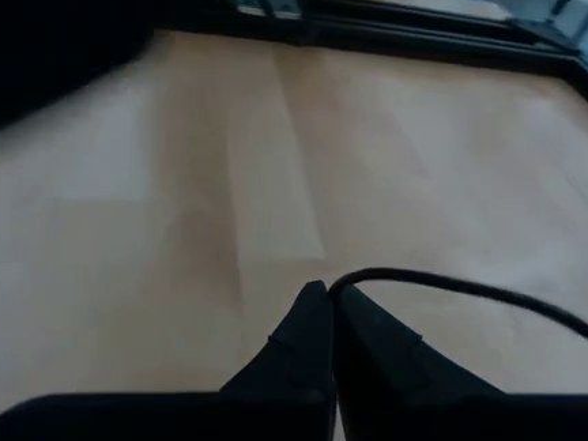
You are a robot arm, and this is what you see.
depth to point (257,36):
362 millimetres
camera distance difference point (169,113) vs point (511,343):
67 millimetres
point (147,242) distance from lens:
204 millimetres
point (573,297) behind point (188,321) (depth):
55 millimetres
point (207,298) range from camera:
190 millimetres
